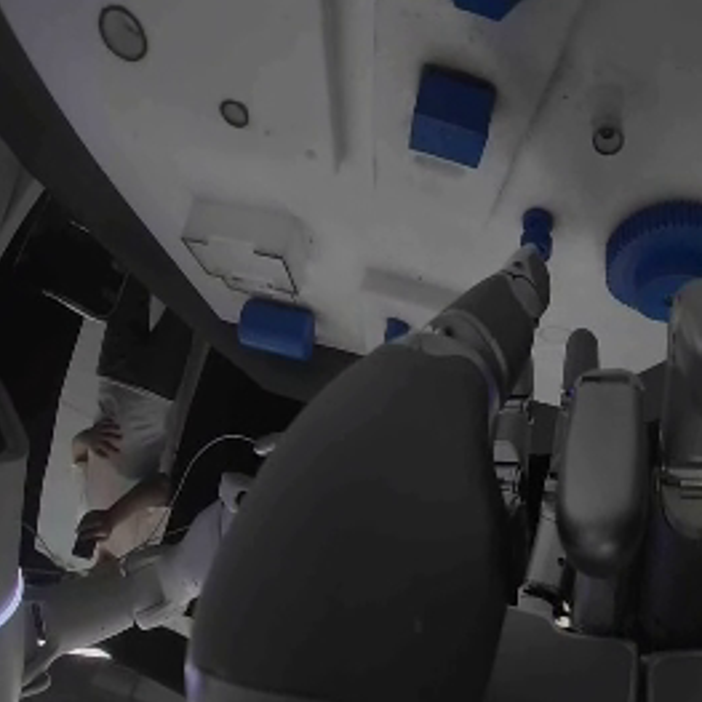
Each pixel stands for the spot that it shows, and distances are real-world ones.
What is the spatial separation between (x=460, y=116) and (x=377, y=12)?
0.03m

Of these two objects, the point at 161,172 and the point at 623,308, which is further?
the point at 161,172

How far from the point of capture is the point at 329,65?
0.347 ft

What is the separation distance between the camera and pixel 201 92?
0.413ft

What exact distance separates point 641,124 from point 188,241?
0.723 ft

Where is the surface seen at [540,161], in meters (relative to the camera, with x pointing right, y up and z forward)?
(0.065, 0.057, 0.112)

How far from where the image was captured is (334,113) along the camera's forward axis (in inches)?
4.86

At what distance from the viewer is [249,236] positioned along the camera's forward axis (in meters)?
0.20

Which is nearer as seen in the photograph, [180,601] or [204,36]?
[204,36]

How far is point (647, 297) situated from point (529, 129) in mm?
77

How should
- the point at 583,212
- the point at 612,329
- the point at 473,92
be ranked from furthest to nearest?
1. the point at 612,329
2. the point at 583,212
3. the point at 473,92

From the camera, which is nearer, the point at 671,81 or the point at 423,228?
the point at 671,81

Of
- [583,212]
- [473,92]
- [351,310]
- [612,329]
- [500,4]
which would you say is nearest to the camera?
[500,4]

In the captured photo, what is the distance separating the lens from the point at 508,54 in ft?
0.26

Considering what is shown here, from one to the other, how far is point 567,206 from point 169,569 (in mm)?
671

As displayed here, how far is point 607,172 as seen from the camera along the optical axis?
10.2 cm

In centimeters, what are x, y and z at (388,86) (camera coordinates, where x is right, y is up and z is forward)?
(0.8, 6.6, 10.4)

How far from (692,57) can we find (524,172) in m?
0.07

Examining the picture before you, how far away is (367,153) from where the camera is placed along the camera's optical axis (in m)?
0.14

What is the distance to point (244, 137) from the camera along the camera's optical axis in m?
0.14

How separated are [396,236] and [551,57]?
112 mm

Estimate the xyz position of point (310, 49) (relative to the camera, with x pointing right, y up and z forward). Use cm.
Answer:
(-1.6, 7.4, 10.1)

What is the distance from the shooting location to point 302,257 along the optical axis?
0.715 feet
